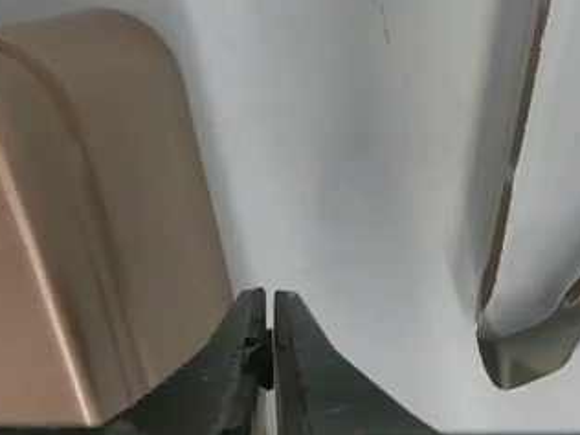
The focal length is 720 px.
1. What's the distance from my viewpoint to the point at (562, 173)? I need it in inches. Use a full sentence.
The depth of the point at (562, 173) is 6.7 in.
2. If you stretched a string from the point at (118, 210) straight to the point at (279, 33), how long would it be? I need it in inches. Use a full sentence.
The distance separating the point at (118, 210) and the point at (279, 33) is roughly 2.4 in.
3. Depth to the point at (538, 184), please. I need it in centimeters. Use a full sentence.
Looking through the camera, the point at (538, 184) is about 17.3 cm away.
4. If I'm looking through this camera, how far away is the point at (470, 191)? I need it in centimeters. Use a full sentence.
The depth of the point at (470, 191) is 17.8 cm.
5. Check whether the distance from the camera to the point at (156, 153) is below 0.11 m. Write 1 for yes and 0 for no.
0
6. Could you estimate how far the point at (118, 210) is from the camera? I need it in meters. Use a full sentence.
From the viewpoint of this photo, the point at (118, 210) is 0.151 m away.
